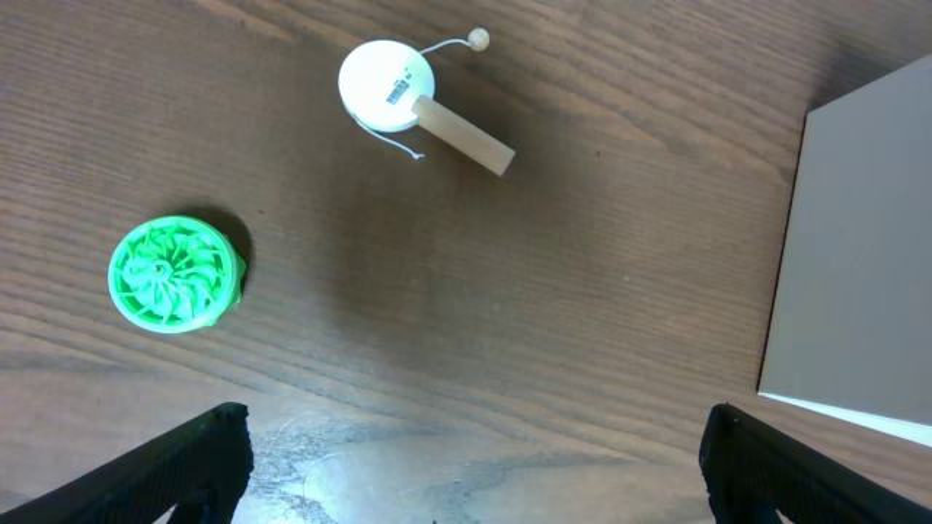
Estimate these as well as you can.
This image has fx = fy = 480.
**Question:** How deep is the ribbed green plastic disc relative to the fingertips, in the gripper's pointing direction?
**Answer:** 4 inches

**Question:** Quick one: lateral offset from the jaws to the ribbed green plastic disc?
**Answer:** left 5 inches

